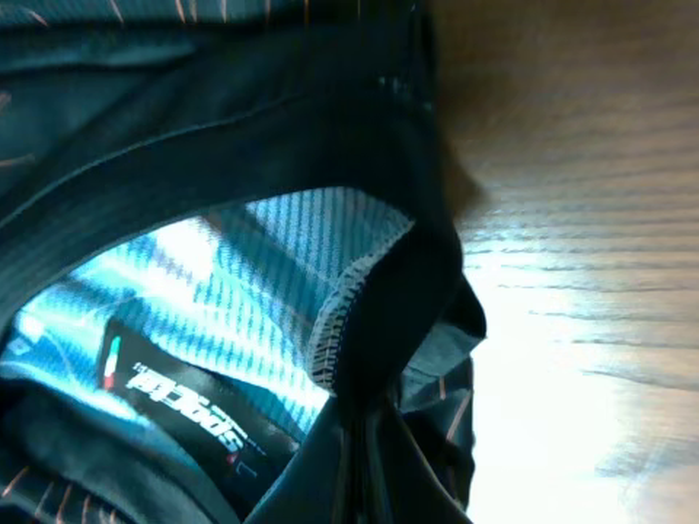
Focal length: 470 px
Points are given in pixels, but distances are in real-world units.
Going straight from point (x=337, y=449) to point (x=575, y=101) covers 10.0 cm.
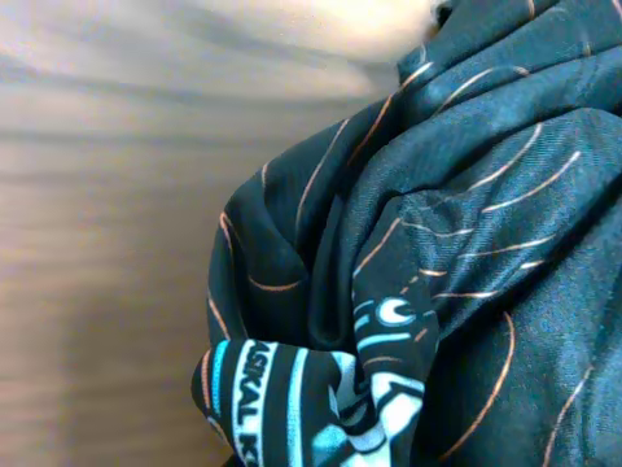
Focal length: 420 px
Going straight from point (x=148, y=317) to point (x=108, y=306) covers 1.1 cm.
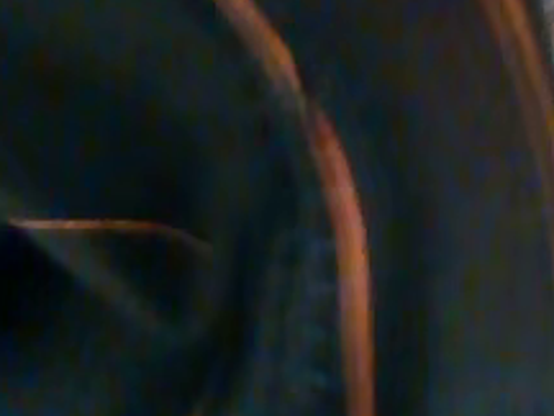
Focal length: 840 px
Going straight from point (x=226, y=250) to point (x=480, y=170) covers 2.4 cm.
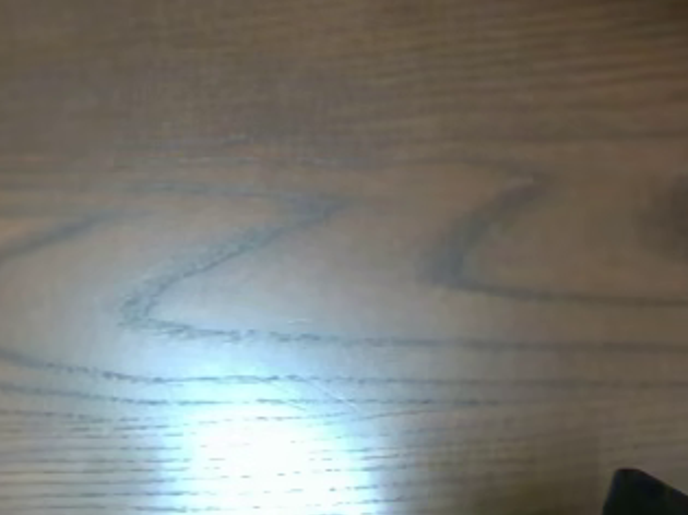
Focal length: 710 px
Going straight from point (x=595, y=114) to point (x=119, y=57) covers 20.3 cm.
